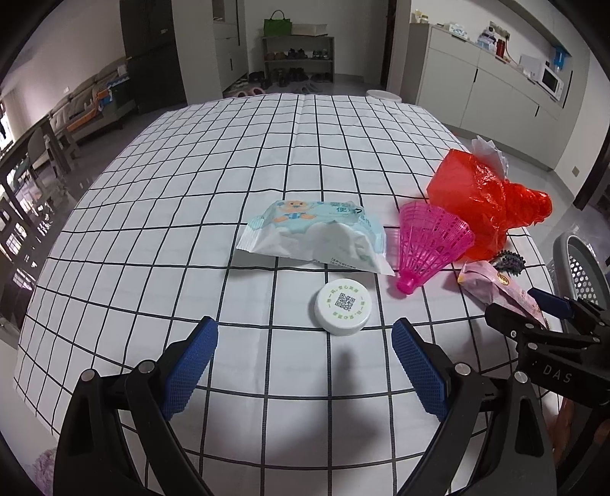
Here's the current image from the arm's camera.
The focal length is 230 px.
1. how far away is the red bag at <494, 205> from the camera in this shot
5.5 inches.
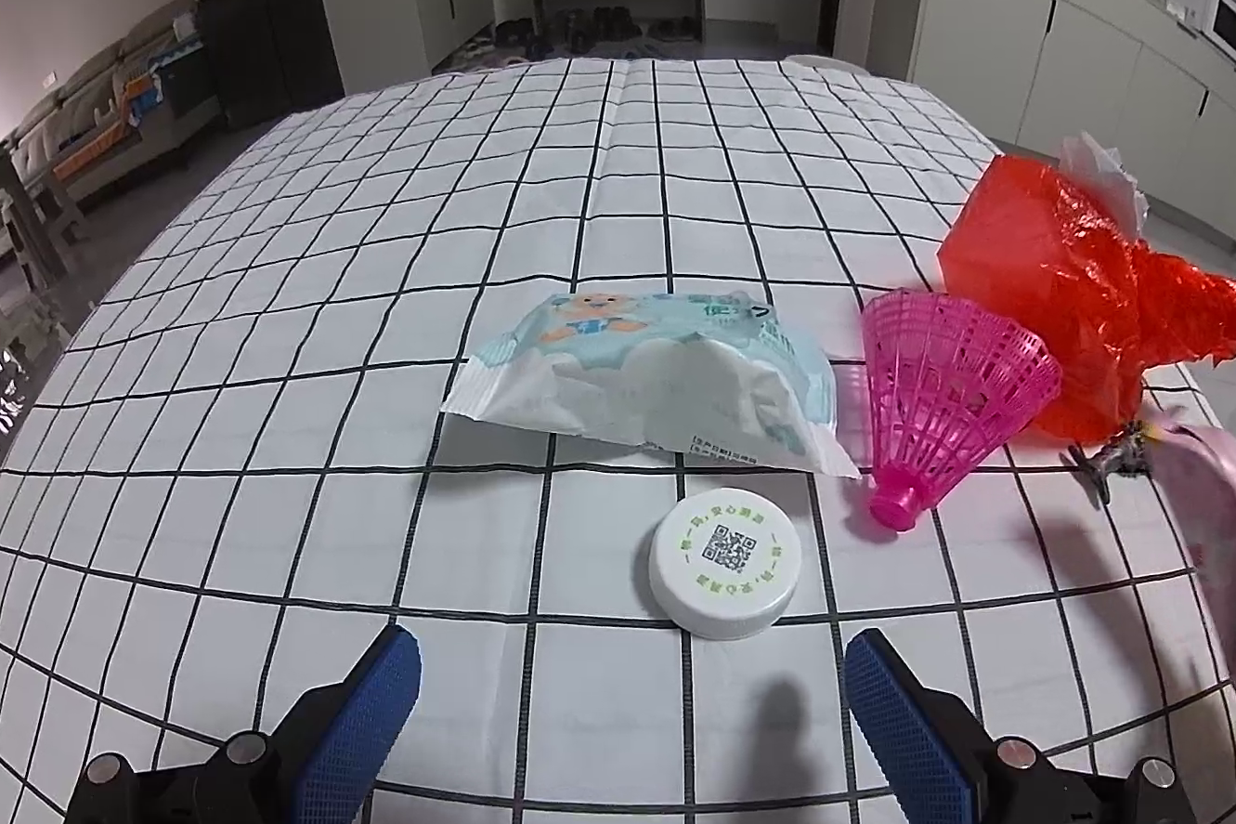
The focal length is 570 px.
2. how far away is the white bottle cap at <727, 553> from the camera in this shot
5.5 inches.
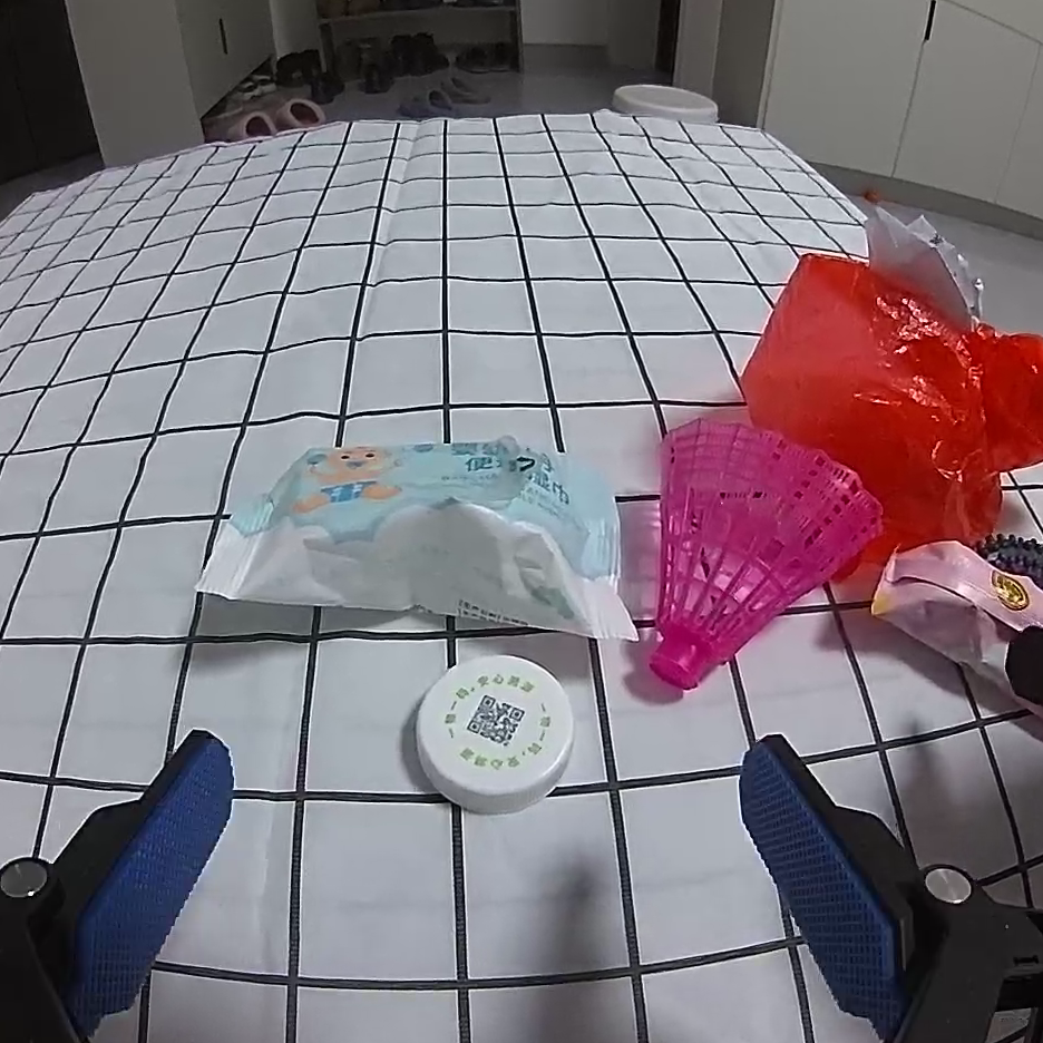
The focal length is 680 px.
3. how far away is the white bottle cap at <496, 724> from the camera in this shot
6.3 inches.
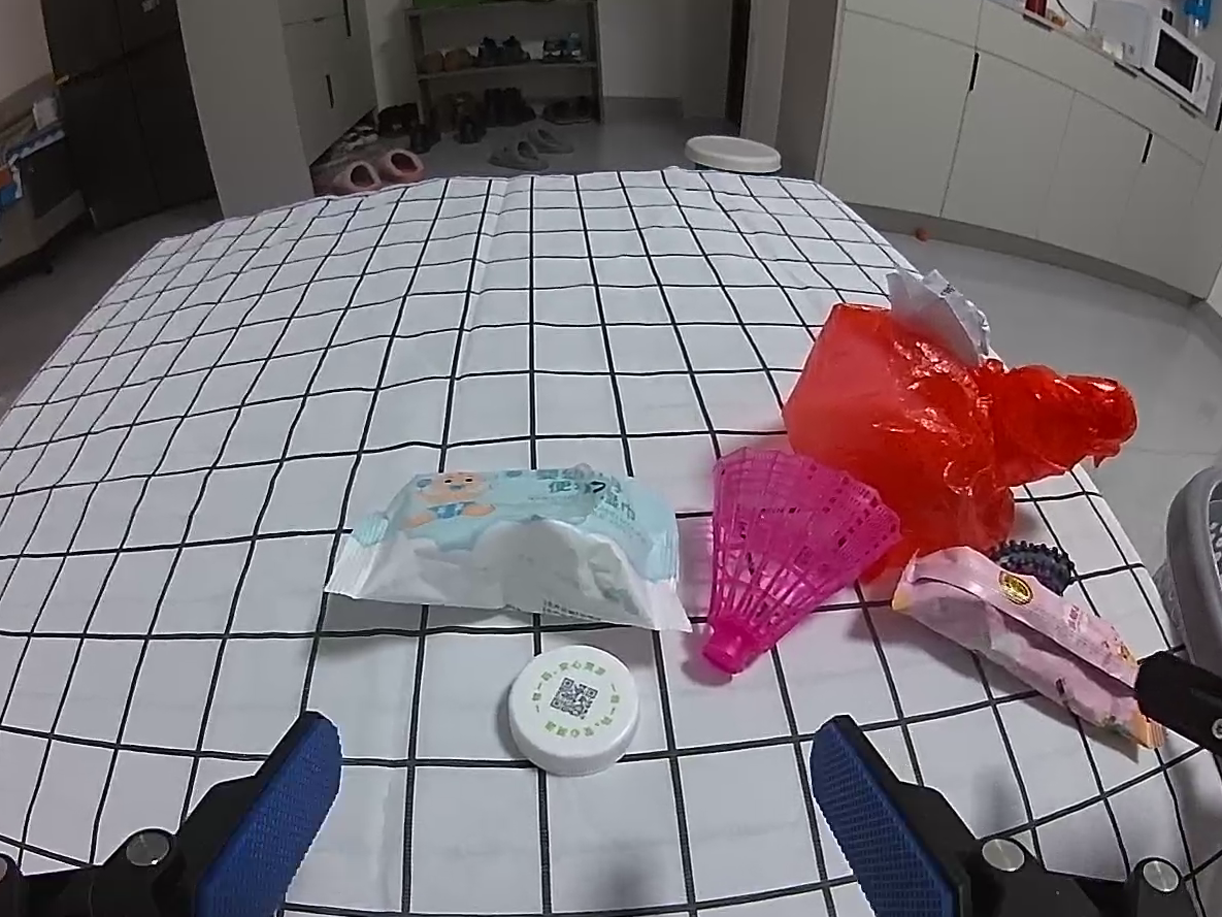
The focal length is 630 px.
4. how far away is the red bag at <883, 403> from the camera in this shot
7.0 inches.
